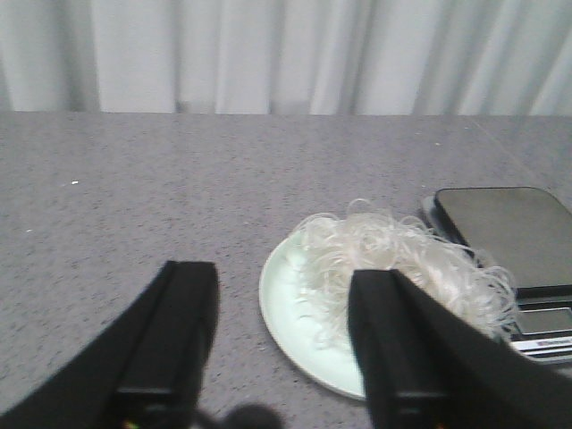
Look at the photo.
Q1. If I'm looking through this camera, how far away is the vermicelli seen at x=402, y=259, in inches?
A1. 12.7in.

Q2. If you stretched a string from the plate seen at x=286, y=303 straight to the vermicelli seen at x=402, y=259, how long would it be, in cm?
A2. 10.3cm.

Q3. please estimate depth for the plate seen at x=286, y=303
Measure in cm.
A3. 36.1cm.

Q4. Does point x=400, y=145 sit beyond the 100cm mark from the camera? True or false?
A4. False.

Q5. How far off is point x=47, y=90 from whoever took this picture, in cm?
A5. 62.3cm.

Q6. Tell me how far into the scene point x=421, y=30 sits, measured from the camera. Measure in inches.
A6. 25.2in.

